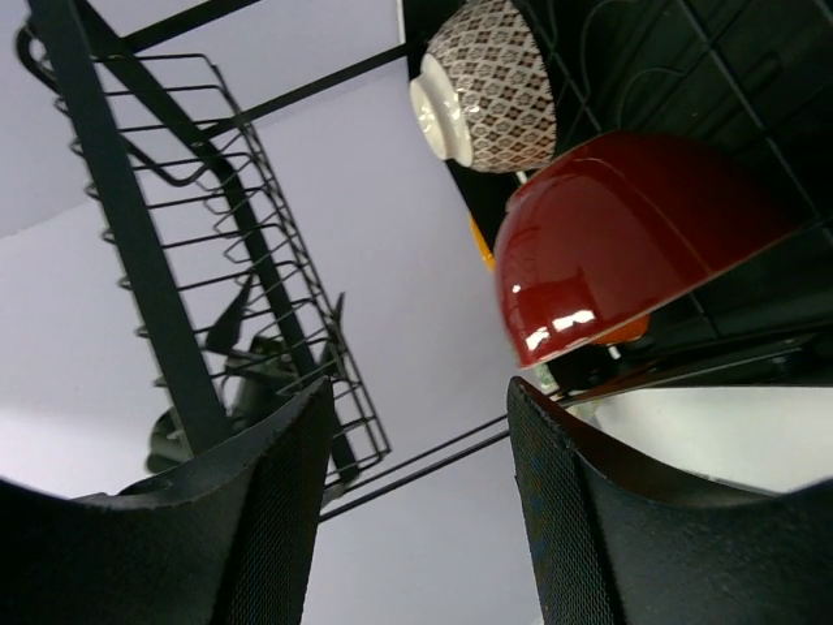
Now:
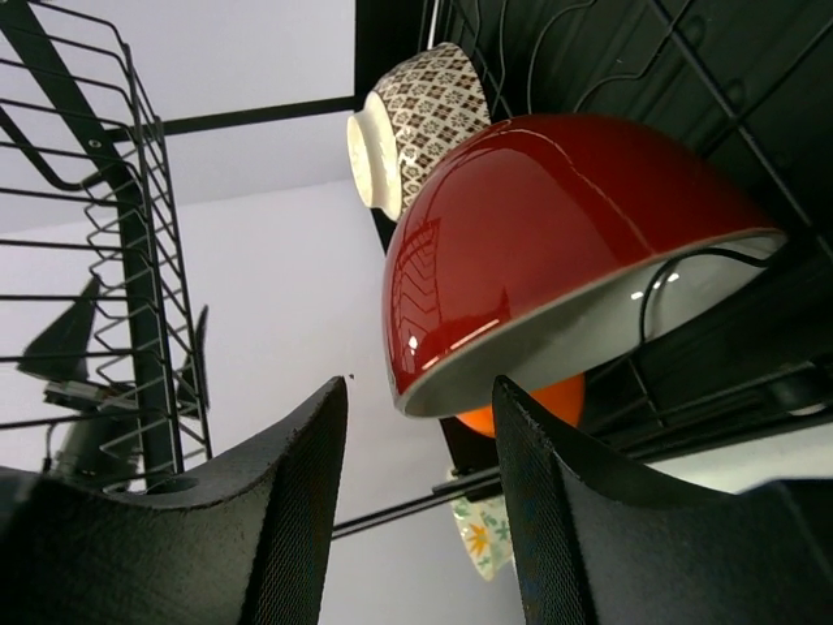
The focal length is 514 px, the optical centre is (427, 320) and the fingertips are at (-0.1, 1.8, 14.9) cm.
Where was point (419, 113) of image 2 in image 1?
[480, 78]
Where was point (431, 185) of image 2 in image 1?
[527, 204]
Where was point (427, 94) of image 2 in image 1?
[484, 57]
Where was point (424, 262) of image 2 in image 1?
[526, 267]
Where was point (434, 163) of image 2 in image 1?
[499, 121]
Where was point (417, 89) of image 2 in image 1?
[474, 53]
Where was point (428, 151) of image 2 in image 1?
[493, 111]
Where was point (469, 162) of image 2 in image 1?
[556, 186]
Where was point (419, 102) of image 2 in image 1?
[478, 66]
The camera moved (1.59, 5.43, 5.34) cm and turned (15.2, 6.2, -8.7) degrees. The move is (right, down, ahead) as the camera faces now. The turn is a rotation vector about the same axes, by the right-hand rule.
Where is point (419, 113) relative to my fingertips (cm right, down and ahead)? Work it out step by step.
Same point in image 1: (480, 78)
Lens distortion: small
Without the rotation = (480, 78) rotated by (-15.2, -6.2, 8.7) degrees = (445, 236)
Disparity in y = 236 − 113 = 123 px
Pixels from centre = 236 − 320 = -84 px
Depth = (focal length × move down − pixels from centre × move ahead) / disparity = (514 × 5.43 − (-84) × 5.34) / 123 = (2791.02 − (-448.56)) / 123 = 3239.58 / 123 = 26.3 cm
Right of the camera = (x − centre x) × depth / focal length = (419 − 427) × 26.3 / 514 = -0.4 cm
Down from the camera = (y − centre y) × depth / focal length = (113 − 320) × 26.3 / 514 = -10.6 cm
Offset = (right, down, depth) − fingertips = (-0.4, -10.6, 26.3) − (-0.1, 1.8, 14.9) = (-0.3, -12.4, 11.4) cm
Between the fingers? no
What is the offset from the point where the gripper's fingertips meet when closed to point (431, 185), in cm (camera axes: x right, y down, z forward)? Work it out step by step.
Same point in image 1: (527, 204)
Lens distortion: small
Without the rotation = (527, 204) rotated by (-15.2, -6.2, 8.7) degrees = (474, 354)
Disparity in y = 354 − 185 = 169 px
Pixels from centre = 354 − 320 = 34 px
Depth = (focal length × move down − pixels from centre × move ahead) / disparity = (514 × 5.43 − 34 × 5.34) / 169 = (2791.02 − 181.56) / 169 = 2609.46 / 169 = 15.4 cm
Right of the camera = (x − centre x) × depth / focal length = (431 − 427) × 15.4 / 514 = 0.1 cm
Down from the camera = (y − centre y) × depth / focal length = (185 − 320) × 15.4 / 514 = -4.0 cm
Offset = (right, down, depth) − fingertips = (0.1, -4.0, 15.4) − (-0.1, 1.8, 14.9) = (0.2, -5.8, 0.5) cm
Between the fingers? no
